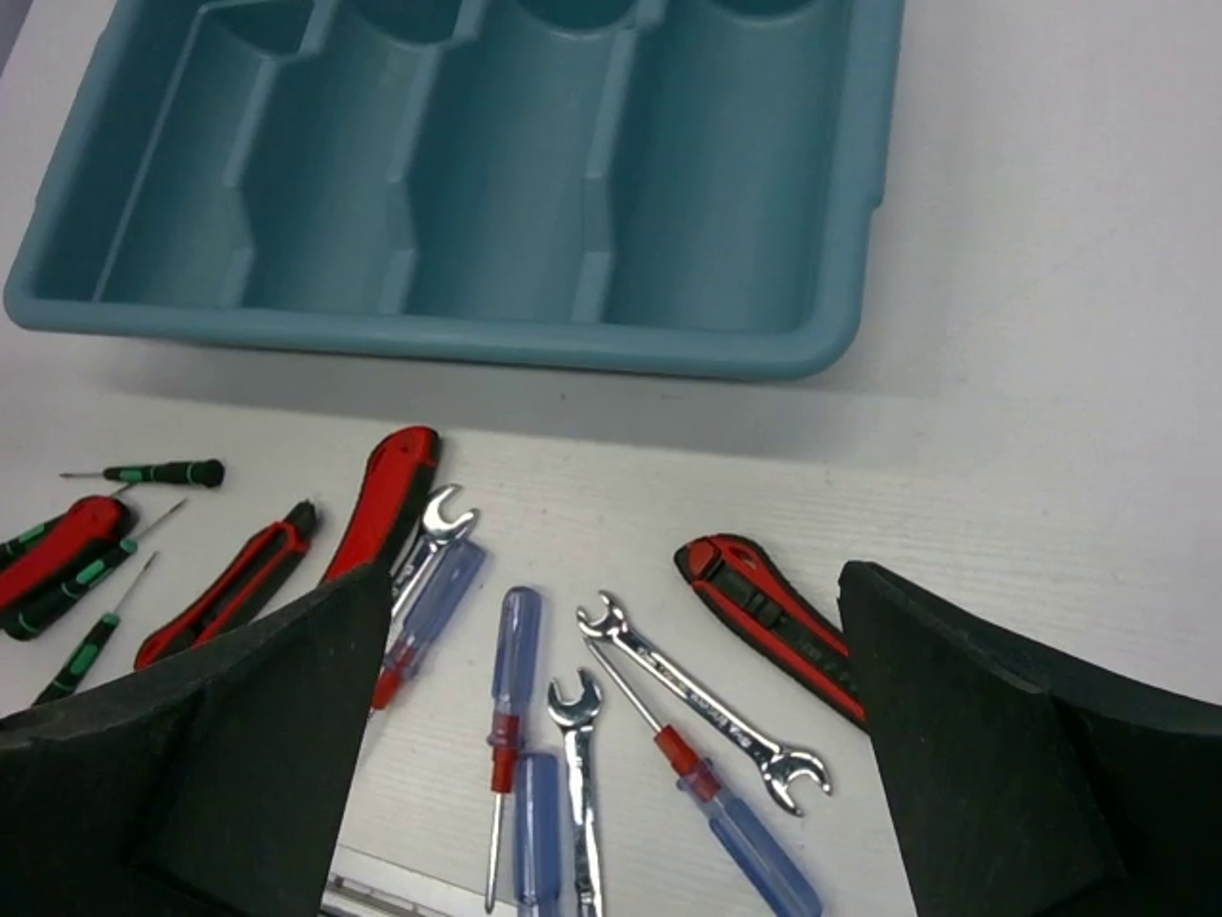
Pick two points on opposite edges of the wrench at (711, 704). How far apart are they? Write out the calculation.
Real size ≈ 11.9 cm
Endpoints: (607, 613), (795, 778)
Size in the image = √((795 − 607)² + (778 − 613)²) = 250 px
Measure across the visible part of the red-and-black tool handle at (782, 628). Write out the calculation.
Real size ≈ 3.2 cm
Endpoints: (760, 651), (808, 602)
Size in the image = √((808 − 760)² + (651 − 602)²) = 69 px
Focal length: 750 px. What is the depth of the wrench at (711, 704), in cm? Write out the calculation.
Distance = focal length × real size ÷ size in the image = 750 × 11.9 ÷ 250 = 35.7 cm
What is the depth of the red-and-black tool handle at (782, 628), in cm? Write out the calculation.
Distance = focal length × real size ÷ size in the image = 750 × 3.2 ÷ 69 = 34.8 cm
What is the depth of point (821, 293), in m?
0.312
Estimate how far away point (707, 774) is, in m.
0.350
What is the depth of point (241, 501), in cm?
48.5
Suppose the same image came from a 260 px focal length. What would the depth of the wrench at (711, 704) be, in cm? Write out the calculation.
Distance = focal length × real size ÷ size in the image = 260 × 11.9 ÷ 250 = 12.4 cm
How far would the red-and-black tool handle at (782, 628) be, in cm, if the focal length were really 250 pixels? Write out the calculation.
Distance = focal length × real size ÷ size in the image = 250 × 3.2 ÷ 69 = 11.6 cm
